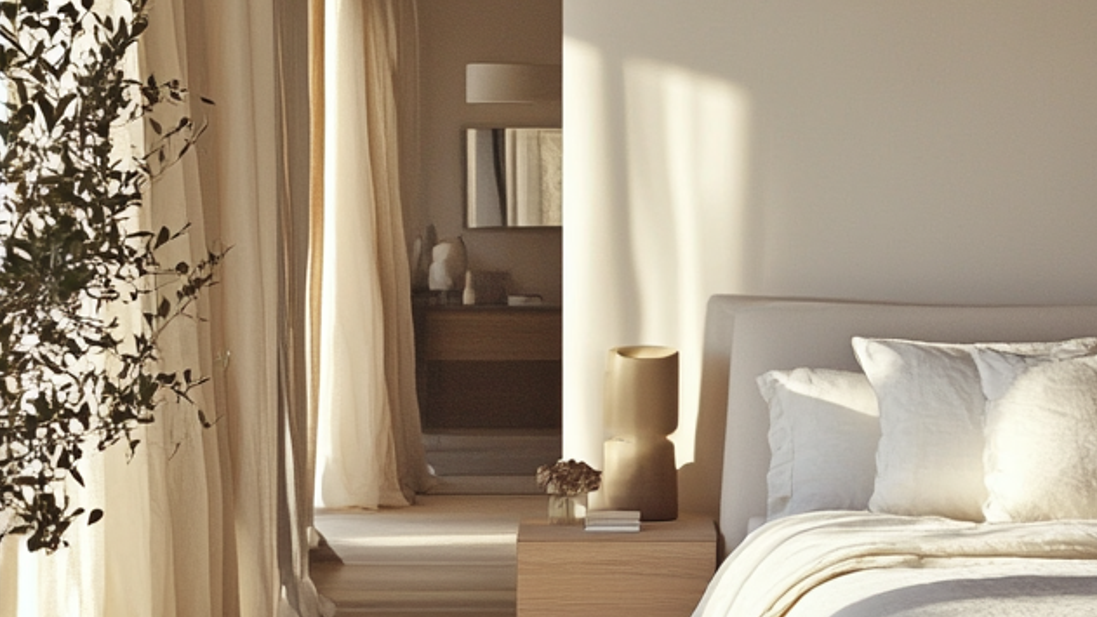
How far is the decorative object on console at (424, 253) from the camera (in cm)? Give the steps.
Edges: (427, 224), (415, 291)
Real size: about 19.1 cm
Size in the image = sqrt((427 - 415)^2 + (291 - 224)^2) = 68 px
Focal length: about 1820 px
Depth = focal length * real size / size in the image = 1820 * 19.1 / 68 = 511.2 cm
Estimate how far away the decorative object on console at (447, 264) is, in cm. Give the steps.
Edges: (447, 240), (447, 291)
Real size: about 14.2 cm
Size in the image = 291 - 240 = 51 px
Depth = focal length * real size / size in the image = 1820 * 14.2 / 51 = 506.7 cm
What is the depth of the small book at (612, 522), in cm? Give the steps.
Edges: (583, 520), (641, 521)
Real size: about 14.7 cm
Size in the image = sqrt((641 - 583)^2 + (521 - 520)^2) = 58 px
Depth = focal length * real size / size in the image = 1820 * 14.7 / 58 = 461.3 cm
